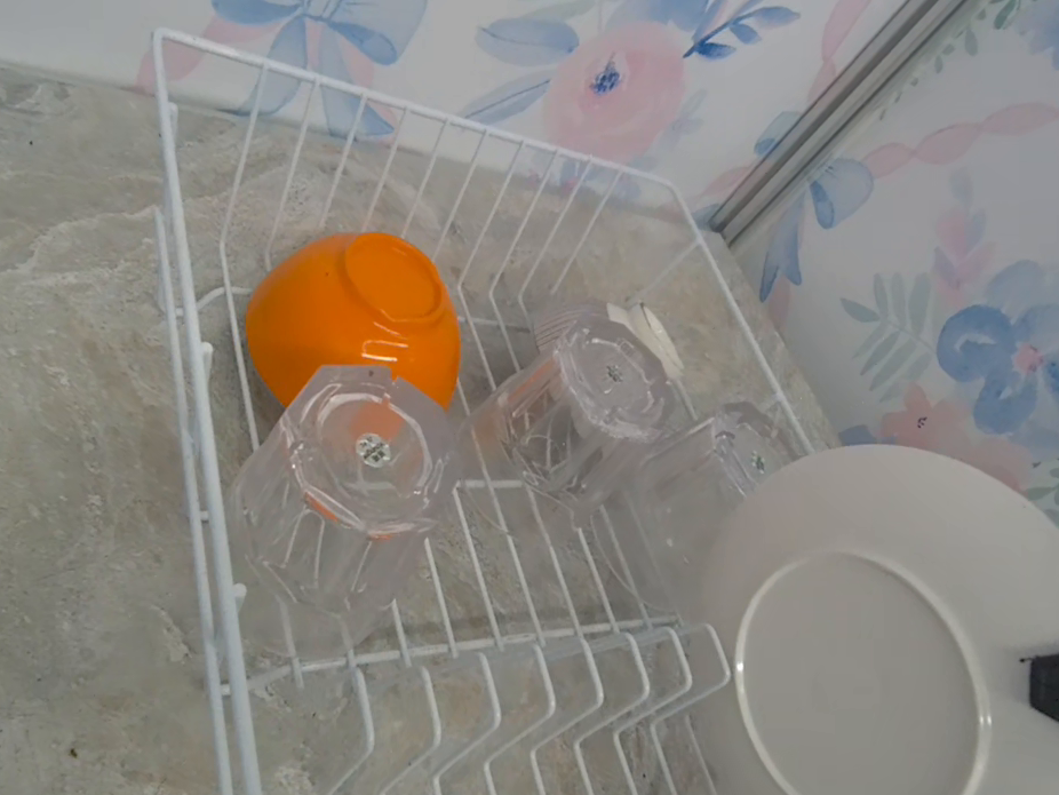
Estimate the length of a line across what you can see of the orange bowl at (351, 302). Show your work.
Physical size ≈ 10.3 cm
Edge pixels: (245, 316), (456, 321)
Apparent size = √((456 - 245)² + (321 - 316)²) = 211 px
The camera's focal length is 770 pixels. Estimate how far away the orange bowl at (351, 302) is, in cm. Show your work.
Distance from the camera = focal length × physical size / apparent size = 770 × 10.3 / 211 = 37.6 cm
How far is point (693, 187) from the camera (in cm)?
79.2
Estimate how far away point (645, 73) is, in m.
0.650
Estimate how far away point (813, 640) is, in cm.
31.2
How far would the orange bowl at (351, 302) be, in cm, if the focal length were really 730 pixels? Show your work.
Distance from the camera = focal length × physical size / apparent size = 730 × 10.3 / 211 = 35.6 cm
